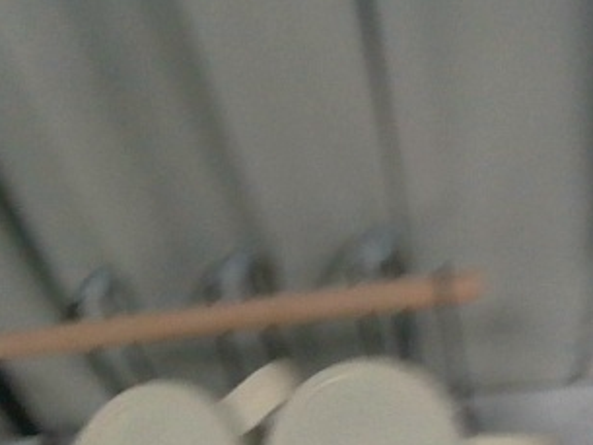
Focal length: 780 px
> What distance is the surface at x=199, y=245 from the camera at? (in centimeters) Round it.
Roughly 40 cm from the viewpoint.
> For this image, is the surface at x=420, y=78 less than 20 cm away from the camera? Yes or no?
no
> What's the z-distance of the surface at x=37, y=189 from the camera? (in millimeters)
The depth is 377 mm.
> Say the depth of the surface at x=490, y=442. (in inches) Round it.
Depth: 11 in.
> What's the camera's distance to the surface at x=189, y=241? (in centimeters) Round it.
Roughly 40 cm.
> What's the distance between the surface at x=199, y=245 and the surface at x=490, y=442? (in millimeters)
I'd say 184 mm.
